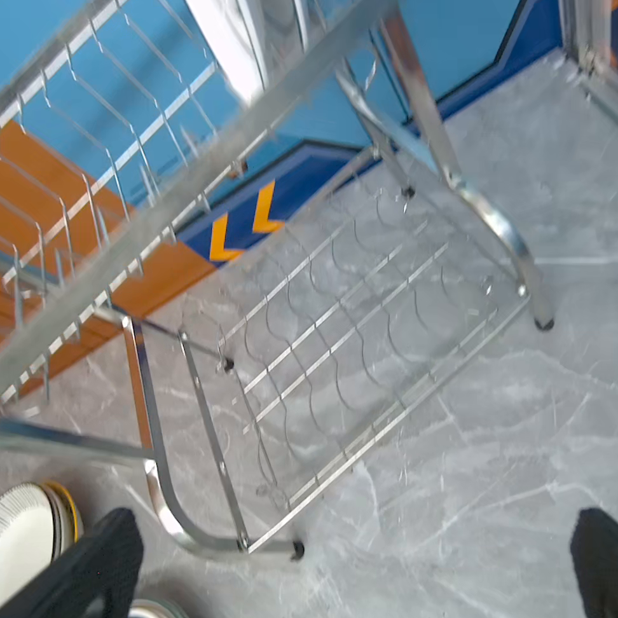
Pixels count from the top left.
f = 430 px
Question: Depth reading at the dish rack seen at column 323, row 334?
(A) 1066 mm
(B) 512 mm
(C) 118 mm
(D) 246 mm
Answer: (B) 512 mm

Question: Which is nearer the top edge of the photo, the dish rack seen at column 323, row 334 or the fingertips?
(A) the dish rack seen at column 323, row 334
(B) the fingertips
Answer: (A) the dish rack seen at column 323, row 334

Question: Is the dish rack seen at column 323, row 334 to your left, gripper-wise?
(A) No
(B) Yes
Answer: (B) Yes

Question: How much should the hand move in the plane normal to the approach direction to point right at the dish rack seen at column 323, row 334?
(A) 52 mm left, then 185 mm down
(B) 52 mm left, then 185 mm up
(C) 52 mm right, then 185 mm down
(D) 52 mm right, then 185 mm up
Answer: (A) 52 mm left, then 185 mm down

